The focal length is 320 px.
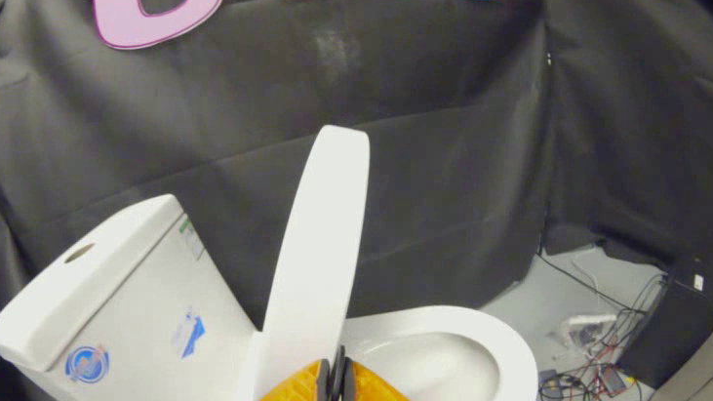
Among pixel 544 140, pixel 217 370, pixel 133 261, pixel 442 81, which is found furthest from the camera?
pixel 544 140

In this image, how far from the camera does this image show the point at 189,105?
1.776ft

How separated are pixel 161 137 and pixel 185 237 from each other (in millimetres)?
280

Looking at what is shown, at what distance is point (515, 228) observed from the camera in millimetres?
947

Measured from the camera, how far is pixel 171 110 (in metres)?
0.53

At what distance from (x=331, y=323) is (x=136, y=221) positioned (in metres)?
0.33

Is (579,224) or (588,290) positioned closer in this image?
(588,290)

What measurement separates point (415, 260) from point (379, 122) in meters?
0.42

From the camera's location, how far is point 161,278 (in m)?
0.33

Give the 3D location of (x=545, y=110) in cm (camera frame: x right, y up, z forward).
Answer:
(62.8, 36.6, 89.8)

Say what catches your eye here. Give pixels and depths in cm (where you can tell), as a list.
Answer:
- pale floor (566,288): 91.1 cm
- white bowl (430,370)
- tank (118,317): 23.1 cm
- black box (674,322)
- open seat (479,367): 40.7 cm

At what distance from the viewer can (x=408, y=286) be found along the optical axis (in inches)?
33.81

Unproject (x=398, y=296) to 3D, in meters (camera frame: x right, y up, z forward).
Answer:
(0.121, -0.305, 0.856)

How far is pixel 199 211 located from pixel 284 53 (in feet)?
1.35

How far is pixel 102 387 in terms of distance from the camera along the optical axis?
0.553ft

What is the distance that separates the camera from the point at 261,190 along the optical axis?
650 mm

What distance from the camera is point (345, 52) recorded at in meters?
0.61

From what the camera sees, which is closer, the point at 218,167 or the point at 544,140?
the point at 218,167
